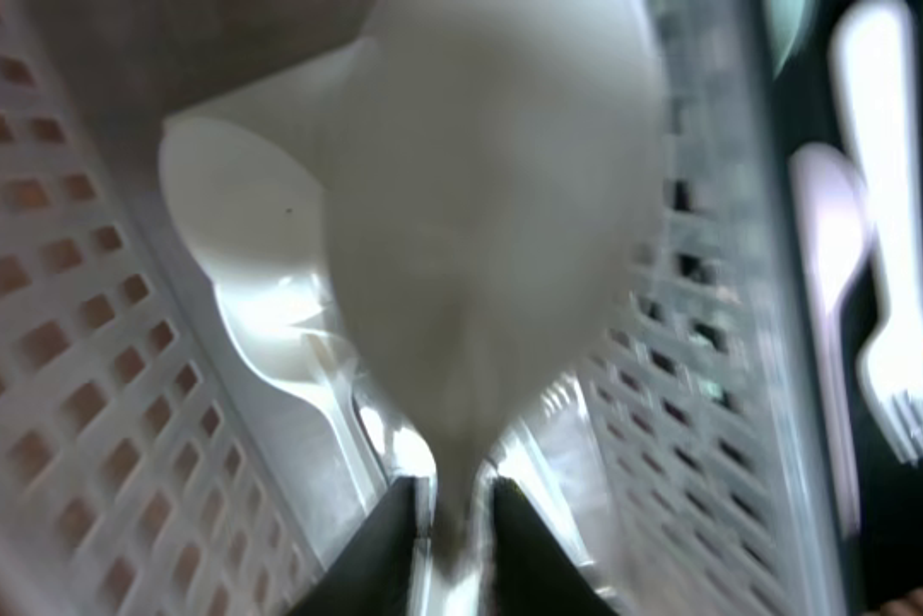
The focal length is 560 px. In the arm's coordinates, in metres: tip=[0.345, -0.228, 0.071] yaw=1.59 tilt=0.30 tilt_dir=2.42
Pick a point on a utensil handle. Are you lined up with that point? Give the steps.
Utensil handle: at (874, 36)
Spot straight below the gripper: (393, 364)
Error right in the picture ≈ 0.148 m
Error up in the picture ≈ 0.097 m
Picture right, in the arm's axes = (cos(yaw), sin(yaw)) = (cos(1.59), sin(1.59)) = (-0.019, 1.000)
Picture up, in the arm's axes = (-sin(yaw), cos(yaw)) = (-1.000, -0.019)
Move = error right × picture right + error up × picture up = 0.148 × (-0.019, 1.000) + 0.097 × (-1.000, -0.019) = (-0.100, 0.146) m
New position = tip + move = (0.345, -0.228) + (-0.100, 0.146) = (0.245, -0.082) m
Length of the move = √((-0.100)² + 0.146²) = 0.177 m
Lined up (within 0.02 m)? 0.177 ≥ 0.02, so no
